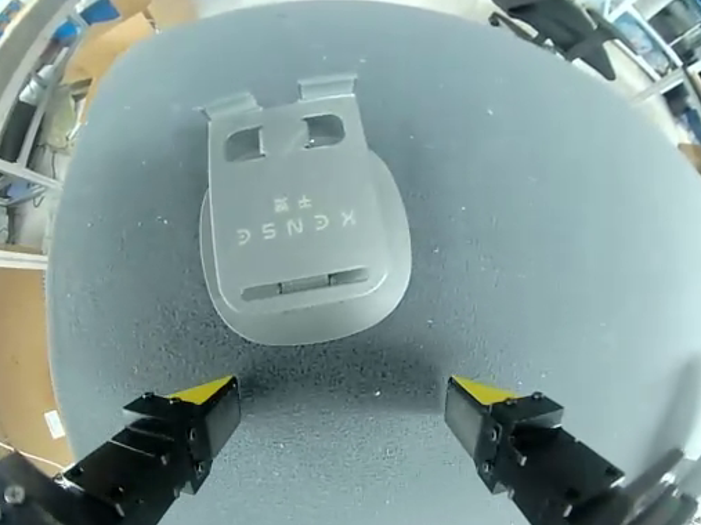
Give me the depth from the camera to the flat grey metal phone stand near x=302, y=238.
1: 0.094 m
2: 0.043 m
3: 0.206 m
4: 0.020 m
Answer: 1: 0.094 m
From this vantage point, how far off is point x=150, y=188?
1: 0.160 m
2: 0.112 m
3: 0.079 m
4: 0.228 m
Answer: 2: 0.112 m
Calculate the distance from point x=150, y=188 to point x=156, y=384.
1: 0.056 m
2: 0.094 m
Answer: 2: 0.094 m
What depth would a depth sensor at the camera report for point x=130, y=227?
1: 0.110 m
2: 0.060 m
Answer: 1: 0.110 m
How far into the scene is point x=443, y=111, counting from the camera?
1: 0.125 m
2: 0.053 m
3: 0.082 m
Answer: 1: 0.125 m
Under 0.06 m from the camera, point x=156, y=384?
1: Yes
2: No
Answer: 2: No
